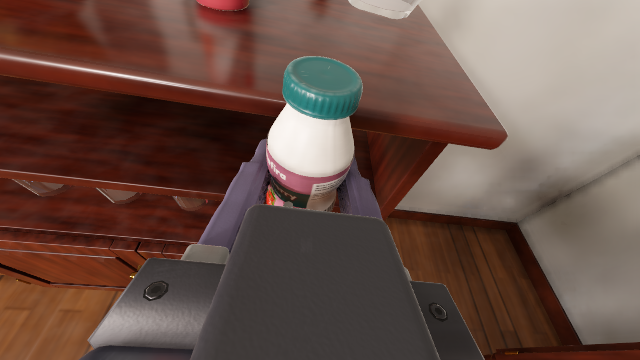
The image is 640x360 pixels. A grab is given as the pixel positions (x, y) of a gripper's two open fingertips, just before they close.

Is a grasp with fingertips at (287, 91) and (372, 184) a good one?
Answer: Yes

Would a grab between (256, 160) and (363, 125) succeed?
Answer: Yes

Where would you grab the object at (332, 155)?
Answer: [[248, 153], [362, 120]]

